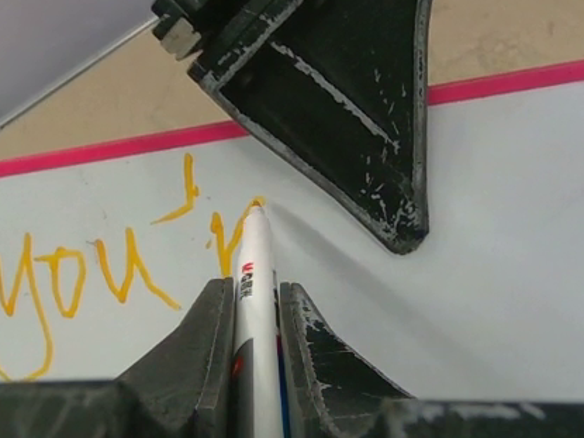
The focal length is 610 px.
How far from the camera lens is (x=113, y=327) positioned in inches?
8.89

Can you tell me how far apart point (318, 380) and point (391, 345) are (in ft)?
0.400

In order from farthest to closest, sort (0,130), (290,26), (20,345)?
1. (0,130)
2. (20,345)
3. (290,26)

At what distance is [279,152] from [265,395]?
0.276 feet

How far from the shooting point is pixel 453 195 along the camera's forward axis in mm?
188

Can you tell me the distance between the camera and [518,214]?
7.32 inches

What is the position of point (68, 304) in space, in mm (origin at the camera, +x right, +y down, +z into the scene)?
(-84, 32, 227)

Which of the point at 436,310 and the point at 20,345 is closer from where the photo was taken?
the point at 436,310

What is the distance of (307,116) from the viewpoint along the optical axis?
0.562ft

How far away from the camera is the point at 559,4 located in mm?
467

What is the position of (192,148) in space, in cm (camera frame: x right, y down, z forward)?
(-3.3, -2.3, 20.1)

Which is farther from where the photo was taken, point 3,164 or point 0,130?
point 0,130

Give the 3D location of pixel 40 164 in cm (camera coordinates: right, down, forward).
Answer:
(-9.0, -2.0, 21.3)

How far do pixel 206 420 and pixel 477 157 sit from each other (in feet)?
0.447

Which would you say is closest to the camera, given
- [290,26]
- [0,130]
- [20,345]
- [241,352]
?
[241,352]

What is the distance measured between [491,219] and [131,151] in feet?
0.389

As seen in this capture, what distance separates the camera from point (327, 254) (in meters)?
0.201

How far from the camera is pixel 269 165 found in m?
0.197

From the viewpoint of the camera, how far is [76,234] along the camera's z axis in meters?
0.218

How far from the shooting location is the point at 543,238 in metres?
0.186

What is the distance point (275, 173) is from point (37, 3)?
507mm

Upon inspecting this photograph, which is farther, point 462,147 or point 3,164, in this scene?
point 3,164
